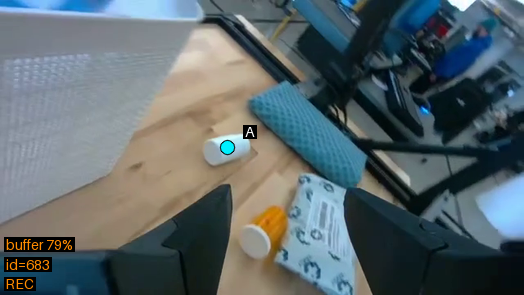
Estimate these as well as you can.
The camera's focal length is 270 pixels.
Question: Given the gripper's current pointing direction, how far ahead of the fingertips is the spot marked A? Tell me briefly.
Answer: 0.285 meters in the pointing direction.

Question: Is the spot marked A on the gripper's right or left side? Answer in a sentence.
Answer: It's left for the spot marked A.

